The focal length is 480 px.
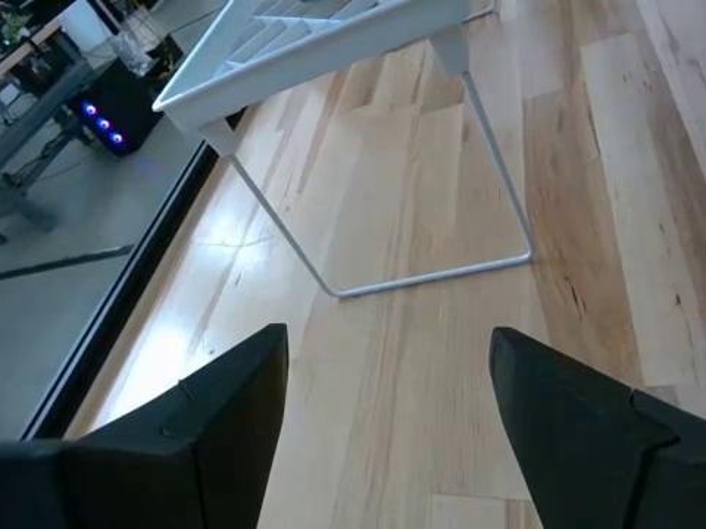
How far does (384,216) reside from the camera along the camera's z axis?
0.34 metres

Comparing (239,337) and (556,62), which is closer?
(239,337)

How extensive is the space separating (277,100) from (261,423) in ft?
1.77

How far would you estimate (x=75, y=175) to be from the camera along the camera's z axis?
316.8cm

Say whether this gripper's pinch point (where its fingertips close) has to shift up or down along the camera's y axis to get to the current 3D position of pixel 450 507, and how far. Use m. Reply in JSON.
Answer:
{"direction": "down", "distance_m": 0.083}

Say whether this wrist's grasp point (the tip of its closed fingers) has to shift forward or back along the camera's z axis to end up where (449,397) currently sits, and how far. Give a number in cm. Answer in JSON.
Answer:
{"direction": "forward", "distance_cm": 12.3}

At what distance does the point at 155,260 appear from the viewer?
1.433 feet

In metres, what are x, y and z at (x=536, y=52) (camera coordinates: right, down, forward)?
(0.150, -0.174, 0.388)

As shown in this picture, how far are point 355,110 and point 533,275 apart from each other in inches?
10.97

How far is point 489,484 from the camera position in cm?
19.9

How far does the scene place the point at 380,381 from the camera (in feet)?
0.84

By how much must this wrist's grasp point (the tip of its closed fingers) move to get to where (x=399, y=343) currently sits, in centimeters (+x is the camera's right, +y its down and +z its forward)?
(1.5, 2.4, 15.8)

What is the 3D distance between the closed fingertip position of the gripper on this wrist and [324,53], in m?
0.13

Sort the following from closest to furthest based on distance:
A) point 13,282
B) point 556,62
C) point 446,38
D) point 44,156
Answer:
point 446,38
point 556,62
point 13,282
point 44,156

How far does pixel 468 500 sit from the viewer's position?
0.20m

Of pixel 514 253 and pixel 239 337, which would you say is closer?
pixel 514 253

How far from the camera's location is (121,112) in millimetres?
3066

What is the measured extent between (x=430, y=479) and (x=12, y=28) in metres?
3.51

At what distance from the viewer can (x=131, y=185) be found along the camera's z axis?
2.69m

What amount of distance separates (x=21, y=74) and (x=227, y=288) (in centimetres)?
331.6

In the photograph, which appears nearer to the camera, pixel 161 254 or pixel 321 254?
pixel 321 254

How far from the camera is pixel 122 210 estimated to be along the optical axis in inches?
98.92

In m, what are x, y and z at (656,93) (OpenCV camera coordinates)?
(0.192, -0.108, 0.298)

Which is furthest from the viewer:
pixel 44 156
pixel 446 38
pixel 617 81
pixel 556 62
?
pixel 44 156

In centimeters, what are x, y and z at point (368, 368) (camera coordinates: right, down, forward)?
(0.9, 5.8, 26.6)

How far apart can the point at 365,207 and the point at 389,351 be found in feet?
0.43

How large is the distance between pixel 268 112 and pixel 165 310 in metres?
0.28
